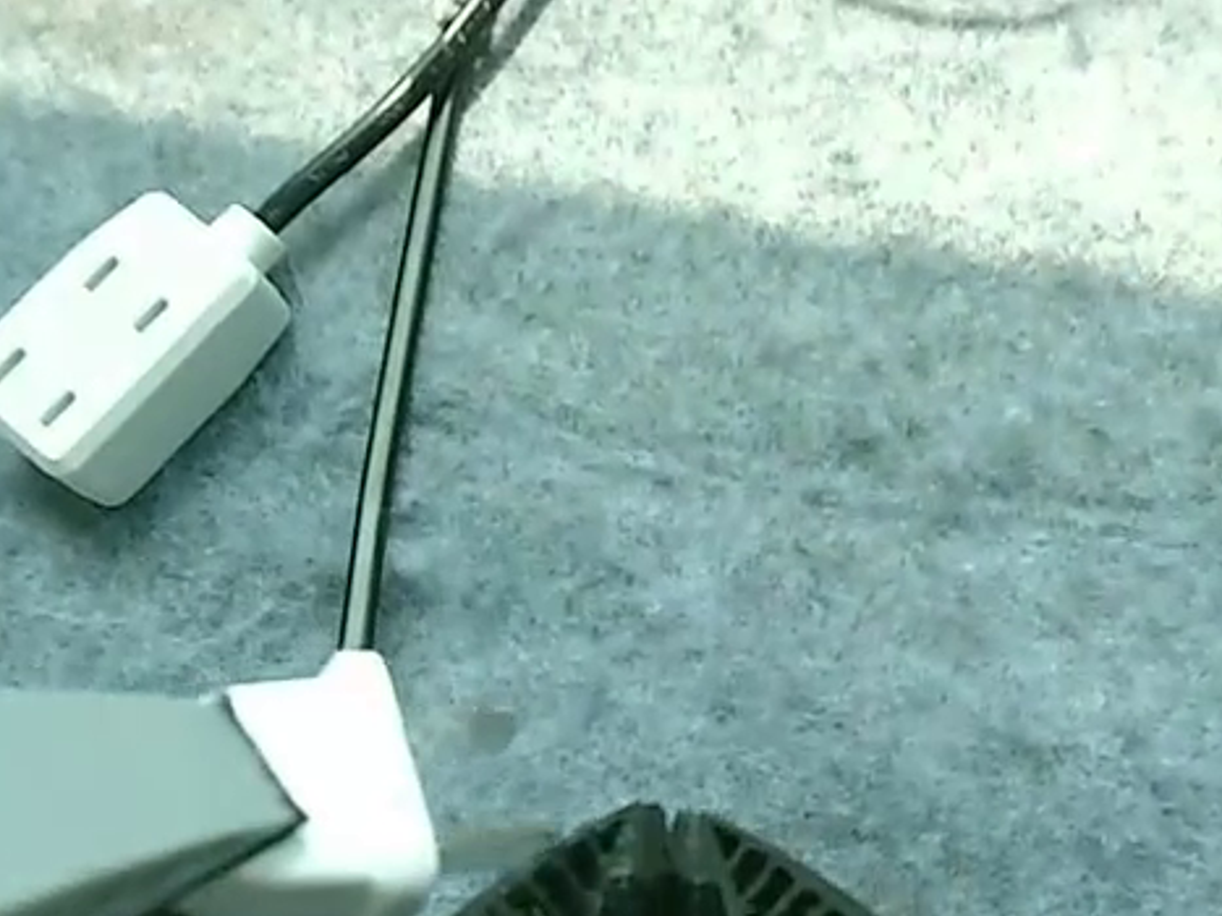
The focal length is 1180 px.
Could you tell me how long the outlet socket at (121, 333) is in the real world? 2.2 inches
